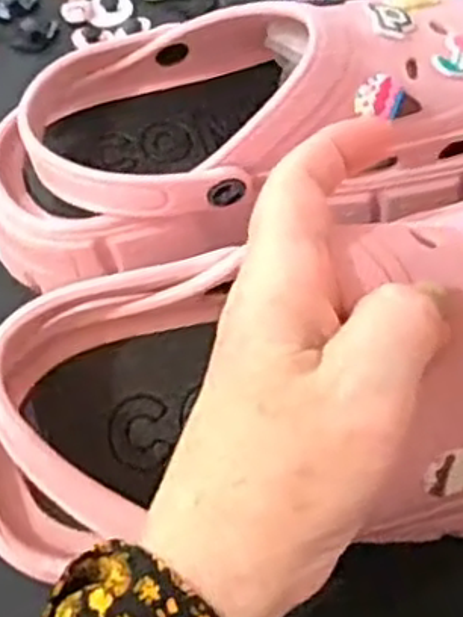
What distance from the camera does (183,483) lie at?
0.757 ft

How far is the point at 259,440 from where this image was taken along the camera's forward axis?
21.9 cm

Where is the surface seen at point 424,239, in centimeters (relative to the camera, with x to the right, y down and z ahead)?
(6.0, -2.1, 27.5)

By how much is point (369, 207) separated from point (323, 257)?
13.9cm

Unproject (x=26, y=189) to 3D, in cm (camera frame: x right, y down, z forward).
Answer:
(-8.5, -5.0, 37.3)

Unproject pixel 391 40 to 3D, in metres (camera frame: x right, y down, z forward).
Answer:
(0.064, -0.108, 0.348)

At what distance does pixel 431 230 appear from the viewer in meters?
0.28

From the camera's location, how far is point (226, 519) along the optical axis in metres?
0.22

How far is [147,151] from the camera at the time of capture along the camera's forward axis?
1.259 ft

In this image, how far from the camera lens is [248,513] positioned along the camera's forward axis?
0.718ft

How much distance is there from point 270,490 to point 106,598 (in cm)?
4.8

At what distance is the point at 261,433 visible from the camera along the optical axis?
22.0 centimetres

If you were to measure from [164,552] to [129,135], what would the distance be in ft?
0.69

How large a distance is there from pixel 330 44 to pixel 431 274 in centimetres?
10.7

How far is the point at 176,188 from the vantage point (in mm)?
344

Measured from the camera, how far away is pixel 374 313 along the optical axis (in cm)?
23.2
